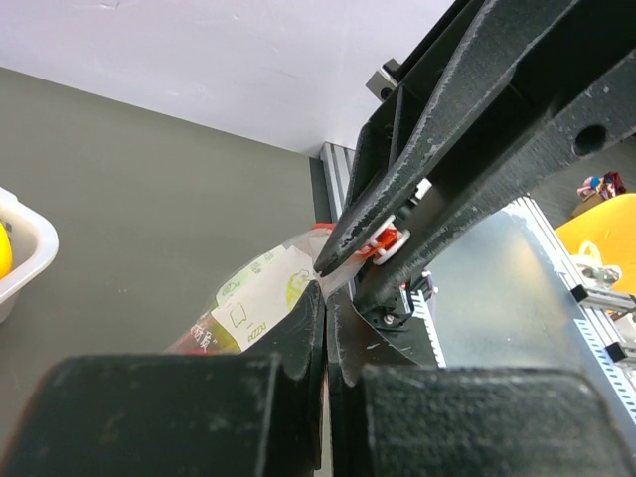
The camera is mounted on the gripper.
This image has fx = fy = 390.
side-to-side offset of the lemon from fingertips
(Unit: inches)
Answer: left: 9.5 inches
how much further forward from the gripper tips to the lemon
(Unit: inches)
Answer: about 3.9 inches
